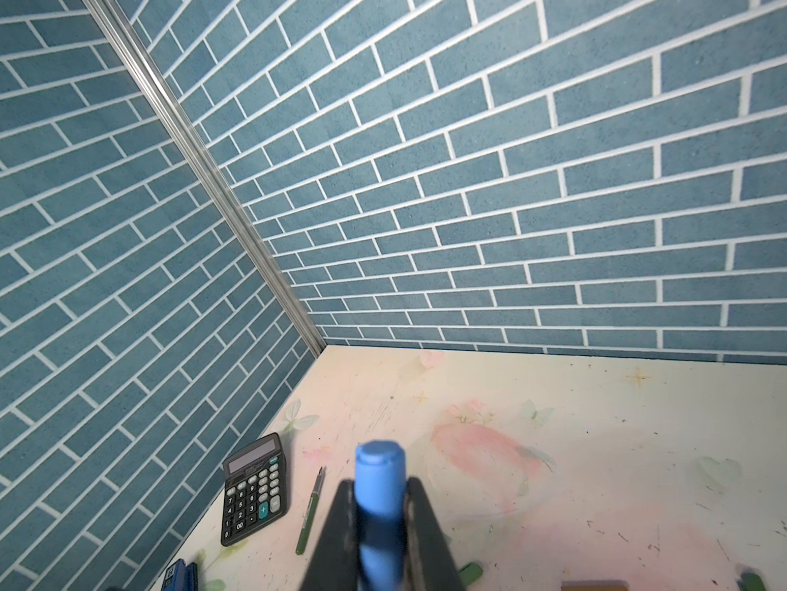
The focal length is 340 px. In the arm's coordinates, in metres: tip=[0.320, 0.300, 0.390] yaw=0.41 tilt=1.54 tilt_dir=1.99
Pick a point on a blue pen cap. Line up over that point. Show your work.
Blue pen cap: at (378, 485)
Spot straight below the gripper: below the image
Error right in the image ≈ 0.008 m
Error up in the image ≈ -0.008 m (measured parallel to the ground, though from here the point appears above the landing spot)
Image right, in the arm's axes = (cos(yaw), sin(yaw)) = (cos(0.41), sin(0.41)) = (0.917, 0.399)
Image up, in the arm's axes = (-sin(yaw), cos(yaw)) = (-0.399, 0.917)
Move = error right × image right + error up × image up = 0.008 × (0.917, 0.399) + (-0.008) × (-0.399, 0.917) = (0.011, -0.004) m
New position = tip + move = (0.320, 0.300) + (0.011, -0.004) = (0.331, 0.296) m
Length of the move = √(0.011² + (-0.004)²) = 0.012 m
Already lined up (within 0.02 m)? 0.012 < 0.02, so yes
